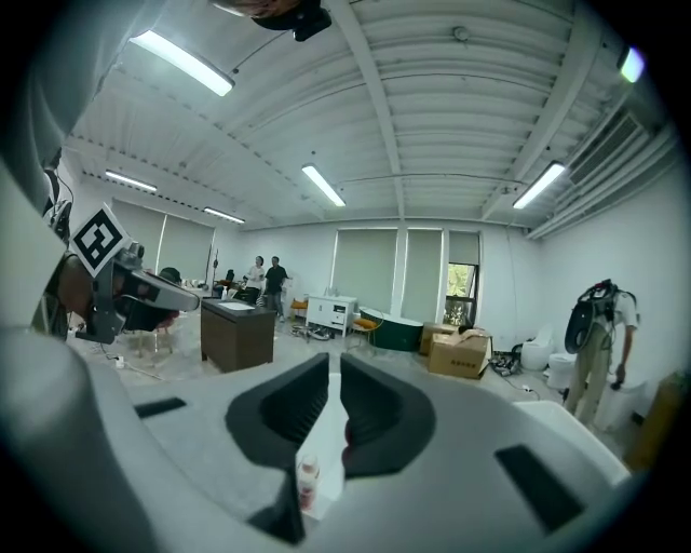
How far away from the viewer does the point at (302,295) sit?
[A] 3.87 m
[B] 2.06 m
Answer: [A] 3.87 m
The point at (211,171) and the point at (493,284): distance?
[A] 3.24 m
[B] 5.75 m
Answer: [B] 5.75 m
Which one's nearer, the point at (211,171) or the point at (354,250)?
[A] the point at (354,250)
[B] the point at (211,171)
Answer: [B] the point at (211,171)
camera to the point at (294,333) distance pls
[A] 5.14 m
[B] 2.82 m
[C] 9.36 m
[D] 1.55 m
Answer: [B] 2.82 m
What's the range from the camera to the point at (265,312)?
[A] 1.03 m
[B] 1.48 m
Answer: [B] 1.48 m
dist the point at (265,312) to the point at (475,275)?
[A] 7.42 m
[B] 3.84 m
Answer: [B] 3.84 m
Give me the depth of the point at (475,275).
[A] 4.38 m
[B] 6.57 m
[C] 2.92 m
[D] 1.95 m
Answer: [C] 2.92 m
